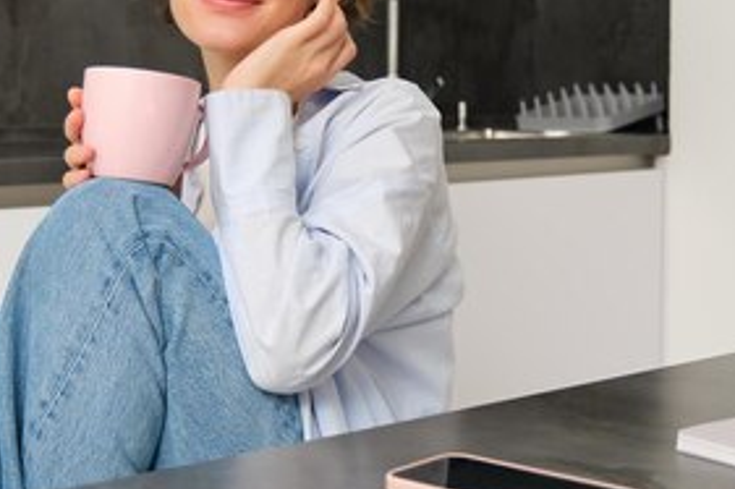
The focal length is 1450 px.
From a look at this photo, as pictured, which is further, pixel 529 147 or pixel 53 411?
pixel 529 147

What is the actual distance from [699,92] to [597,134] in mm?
211

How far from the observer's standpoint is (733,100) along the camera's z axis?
2675mm

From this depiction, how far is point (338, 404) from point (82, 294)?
0.23m

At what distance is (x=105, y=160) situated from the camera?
129 cm

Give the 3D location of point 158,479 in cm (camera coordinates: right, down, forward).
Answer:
(-10, 11, 70)

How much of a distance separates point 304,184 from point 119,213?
0.95 ft

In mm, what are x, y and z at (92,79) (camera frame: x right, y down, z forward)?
(-247, -148, 1294)

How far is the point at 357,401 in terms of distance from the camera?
1.22 metres

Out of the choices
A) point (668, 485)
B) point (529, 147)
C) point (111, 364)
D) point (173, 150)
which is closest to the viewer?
point (668, 485)

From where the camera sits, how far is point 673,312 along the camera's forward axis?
2.85 meters

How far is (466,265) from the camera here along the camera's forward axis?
8.21 ft

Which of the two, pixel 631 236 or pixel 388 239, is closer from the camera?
pixel 388 239

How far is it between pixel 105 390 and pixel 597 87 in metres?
2.36

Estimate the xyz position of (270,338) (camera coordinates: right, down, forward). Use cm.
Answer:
(-7, 7, 107)

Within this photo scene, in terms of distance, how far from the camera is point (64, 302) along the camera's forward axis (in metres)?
1.05

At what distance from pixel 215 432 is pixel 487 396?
5.00 ft

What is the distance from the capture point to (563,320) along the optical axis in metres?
2.70

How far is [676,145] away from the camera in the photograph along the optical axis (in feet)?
9.16

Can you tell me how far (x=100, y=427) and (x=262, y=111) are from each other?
0.31 m

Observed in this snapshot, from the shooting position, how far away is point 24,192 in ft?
6.47

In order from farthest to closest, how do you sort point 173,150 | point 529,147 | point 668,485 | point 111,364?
1. point 529,147
2. point 173,150
3. point 111,364
4. point 668,485

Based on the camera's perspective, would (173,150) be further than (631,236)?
No
